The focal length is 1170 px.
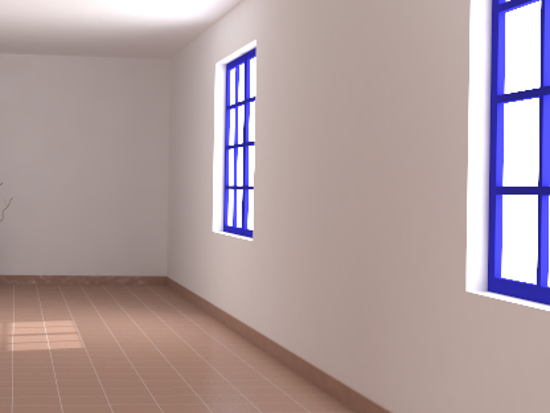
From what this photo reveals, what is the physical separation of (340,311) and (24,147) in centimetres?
725

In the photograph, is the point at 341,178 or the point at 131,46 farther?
the point at 131,46

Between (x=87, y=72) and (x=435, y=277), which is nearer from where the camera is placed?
(x=435, y=277)

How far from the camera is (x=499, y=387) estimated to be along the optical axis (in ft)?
13.6

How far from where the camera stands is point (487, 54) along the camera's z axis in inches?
175

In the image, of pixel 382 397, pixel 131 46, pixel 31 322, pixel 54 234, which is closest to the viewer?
pixel 382 397

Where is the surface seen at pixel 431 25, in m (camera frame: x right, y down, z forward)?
(0.64, -0.74, 4.84)

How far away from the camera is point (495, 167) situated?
4419 millimetres

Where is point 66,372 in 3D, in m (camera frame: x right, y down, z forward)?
(-1.20, 0.96, 6.72)

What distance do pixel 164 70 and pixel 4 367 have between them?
6.53 meters

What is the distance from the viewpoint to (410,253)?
506 centimetres

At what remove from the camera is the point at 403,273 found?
202 inches

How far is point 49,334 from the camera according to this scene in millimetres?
8427

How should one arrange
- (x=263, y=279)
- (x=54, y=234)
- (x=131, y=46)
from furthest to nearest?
(x=54, y=234) > (x=131, y=46) > (x=263, y=279)

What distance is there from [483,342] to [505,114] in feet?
2.82

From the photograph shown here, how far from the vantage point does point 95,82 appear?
1273 cm

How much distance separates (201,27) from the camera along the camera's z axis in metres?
10.3

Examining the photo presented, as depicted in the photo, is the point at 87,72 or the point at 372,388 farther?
the point at 87,72

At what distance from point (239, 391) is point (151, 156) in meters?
6.89

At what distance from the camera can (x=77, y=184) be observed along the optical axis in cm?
1271

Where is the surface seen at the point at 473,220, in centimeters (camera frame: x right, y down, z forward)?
(74, 5, 445)

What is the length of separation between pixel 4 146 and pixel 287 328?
245 inches

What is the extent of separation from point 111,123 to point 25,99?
969 millimetres
